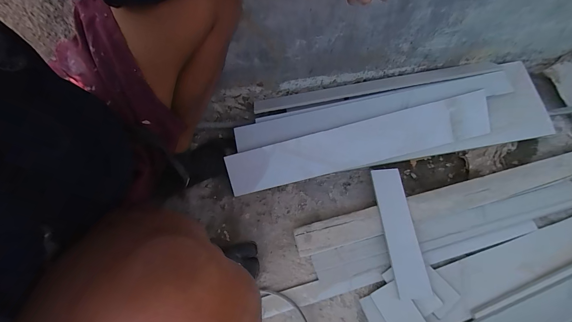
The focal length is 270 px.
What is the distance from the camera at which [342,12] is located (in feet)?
1.654

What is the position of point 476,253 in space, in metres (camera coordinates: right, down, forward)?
(0.377, 0.184, 0.540)

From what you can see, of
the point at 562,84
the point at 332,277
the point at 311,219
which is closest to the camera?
the point at 332,277

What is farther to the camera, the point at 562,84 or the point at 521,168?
the point at 562,84

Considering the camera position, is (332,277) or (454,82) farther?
(454,82)

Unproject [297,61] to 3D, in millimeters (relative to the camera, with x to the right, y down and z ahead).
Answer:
(26, -222, 607)

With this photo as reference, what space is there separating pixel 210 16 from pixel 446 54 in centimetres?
55.4

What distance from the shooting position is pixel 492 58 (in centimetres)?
66.6

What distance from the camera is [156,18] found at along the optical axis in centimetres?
35.5

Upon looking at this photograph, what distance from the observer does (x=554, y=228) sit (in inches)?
21.83

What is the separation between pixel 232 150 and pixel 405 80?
0.442m

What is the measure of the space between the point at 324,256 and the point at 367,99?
0.359 metres

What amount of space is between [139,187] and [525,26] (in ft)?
2.669

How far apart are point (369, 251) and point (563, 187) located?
0.437m

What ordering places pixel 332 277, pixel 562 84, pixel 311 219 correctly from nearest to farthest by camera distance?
pixel 332 277 → pixel 311 219 → pixel 562 84

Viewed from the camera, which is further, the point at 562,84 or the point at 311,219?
the point at 562,84

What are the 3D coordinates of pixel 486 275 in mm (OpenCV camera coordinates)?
(377, 215, 512)

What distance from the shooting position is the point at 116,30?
1.153ft

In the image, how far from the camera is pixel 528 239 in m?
0.543

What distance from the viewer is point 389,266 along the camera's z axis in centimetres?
52.7

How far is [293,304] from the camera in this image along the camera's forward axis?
20.24 inches

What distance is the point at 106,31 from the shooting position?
35.3 centimetres

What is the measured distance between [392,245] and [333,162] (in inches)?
8.07
